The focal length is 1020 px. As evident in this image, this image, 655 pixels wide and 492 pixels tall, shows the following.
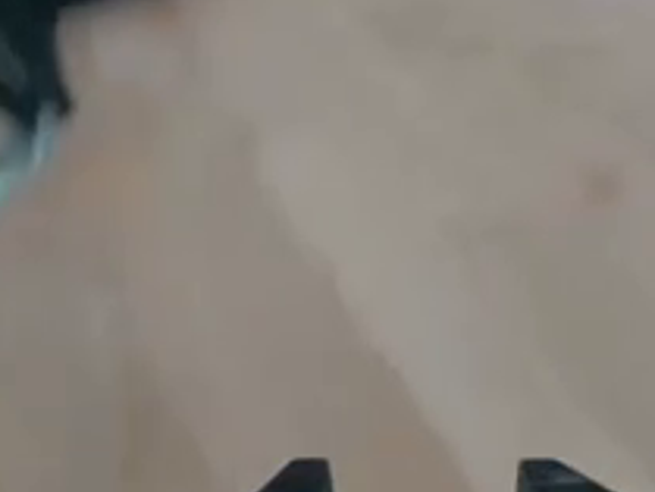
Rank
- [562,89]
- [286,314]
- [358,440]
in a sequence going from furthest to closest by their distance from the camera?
1. [562,89]
2. [286,314]
3. [358,440]

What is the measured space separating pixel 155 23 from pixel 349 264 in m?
0.244

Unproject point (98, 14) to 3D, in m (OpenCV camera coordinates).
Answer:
(-0.131, -0.131, 0.590)

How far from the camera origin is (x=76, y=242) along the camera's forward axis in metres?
0.425

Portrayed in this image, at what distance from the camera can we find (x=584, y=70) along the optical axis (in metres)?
0.472

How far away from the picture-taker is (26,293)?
404mm

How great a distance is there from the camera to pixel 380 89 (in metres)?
0.485

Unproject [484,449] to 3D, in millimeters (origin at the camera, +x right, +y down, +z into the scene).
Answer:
(49, 64, 314)

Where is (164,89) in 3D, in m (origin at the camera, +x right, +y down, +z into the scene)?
(-0.081, -0.077, 0.514)

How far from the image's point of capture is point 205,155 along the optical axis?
0.462m

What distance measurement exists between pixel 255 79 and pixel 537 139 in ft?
0.483

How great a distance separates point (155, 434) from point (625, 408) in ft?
0.504

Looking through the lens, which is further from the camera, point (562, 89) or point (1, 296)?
point (562, 89)

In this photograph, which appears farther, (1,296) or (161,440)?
(1,296)

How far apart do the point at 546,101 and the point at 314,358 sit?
0.176m

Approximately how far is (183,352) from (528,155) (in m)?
0.168

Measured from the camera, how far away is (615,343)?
0.341 meters

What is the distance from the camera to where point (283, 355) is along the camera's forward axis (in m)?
0.358

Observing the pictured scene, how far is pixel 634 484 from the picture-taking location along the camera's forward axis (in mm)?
297

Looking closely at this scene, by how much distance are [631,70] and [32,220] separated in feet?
0.899

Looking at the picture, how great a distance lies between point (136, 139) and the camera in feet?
1.579

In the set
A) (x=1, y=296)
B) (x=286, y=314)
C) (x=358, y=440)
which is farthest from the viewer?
(x=1, y=296)
